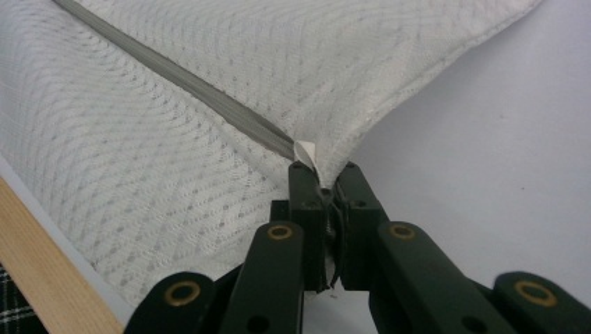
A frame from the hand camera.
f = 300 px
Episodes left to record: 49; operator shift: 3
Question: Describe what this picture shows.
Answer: A black robotic gripper pinches the corner of a white textured fabric item with a grey zipper-like strip, over a plain white surface.

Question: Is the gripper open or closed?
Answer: The gripper is closed, with its fingertips pinching the corner of the fabric.

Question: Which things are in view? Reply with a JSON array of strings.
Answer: ["black gripper", "white textured fabric", "grey zipper-like strip", "small white tab", "white surface", "light wooden edge", "dark checked cloth"]

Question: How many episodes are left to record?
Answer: 49 episodes

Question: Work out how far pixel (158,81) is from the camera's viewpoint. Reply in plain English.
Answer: The z-distance from the camera to pixel (158,81) is 18.7 cm.

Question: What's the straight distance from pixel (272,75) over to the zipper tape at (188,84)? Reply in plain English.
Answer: Measured point to point, pixel (272,75) and the zipper tape at (188,84) are 5.2 cm apart.

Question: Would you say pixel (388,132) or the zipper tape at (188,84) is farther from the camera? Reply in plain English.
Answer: Looking at pixel (388,132) and the zipper tape at (188,84), the one further back is the zipper tape at (188,84).

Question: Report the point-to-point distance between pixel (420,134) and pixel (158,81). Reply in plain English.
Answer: Straight-line distance, pixel (420,134) to pixel (158,81): 15.5 cm.

